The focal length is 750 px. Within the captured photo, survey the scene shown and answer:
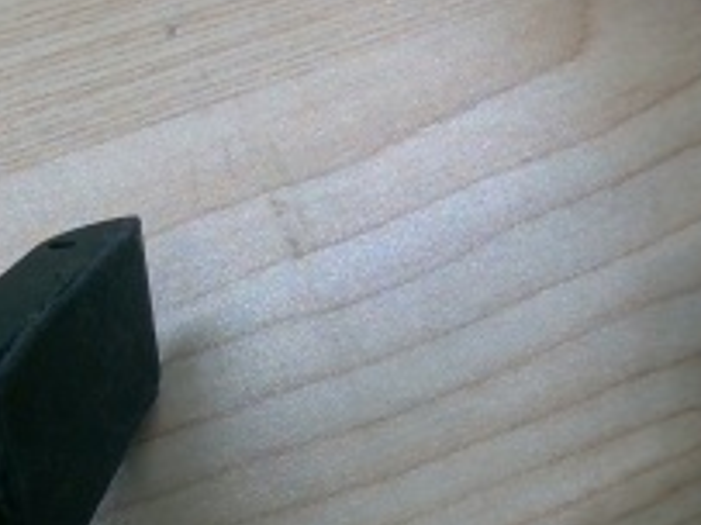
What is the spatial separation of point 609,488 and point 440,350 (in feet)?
0.09

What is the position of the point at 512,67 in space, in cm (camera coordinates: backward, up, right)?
(-12.2, 3.2, 2.7)

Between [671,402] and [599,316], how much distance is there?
0.01 metres

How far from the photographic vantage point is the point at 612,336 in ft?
0.33

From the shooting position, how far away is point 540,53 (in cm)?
12.3

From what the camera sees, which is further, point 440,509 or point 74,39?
point 74,39

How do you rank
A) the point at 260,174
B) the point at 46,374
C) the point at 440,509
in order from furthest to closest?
1. the point at 260,174
2. the point at 440,509
3. the point at 46,374

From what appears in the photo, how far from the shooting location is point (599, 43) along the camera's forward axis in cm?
12.4

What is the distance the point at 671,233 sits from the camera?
0.11 m

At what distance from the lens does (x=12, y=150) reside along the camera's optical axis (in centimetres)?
12.0

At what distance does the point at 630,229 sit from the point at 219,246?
0.198 feet

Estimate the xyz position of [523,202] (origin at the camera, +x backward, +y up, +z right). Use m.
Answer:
(-0.111, 0.009, 0.026)

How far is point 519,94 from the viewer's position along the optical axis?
0.12 meters

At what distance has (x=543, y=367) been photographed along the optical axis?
10.0 centimetres

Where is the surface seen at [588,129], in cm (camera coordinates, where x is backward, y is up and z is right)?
(-11.6, 2.1, 3.8)

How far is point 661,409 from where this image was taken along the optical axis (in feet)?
0.32

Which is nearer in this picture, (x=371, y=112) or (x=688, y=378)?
(x=688, y=378)

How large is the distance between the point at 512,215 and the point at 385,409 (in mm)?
35

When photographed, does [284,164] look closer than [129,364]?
No

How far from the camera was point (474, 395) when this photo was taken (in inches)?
3.89

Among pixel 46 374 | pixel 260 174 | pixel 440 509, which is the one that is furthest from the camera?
pixel 260 174
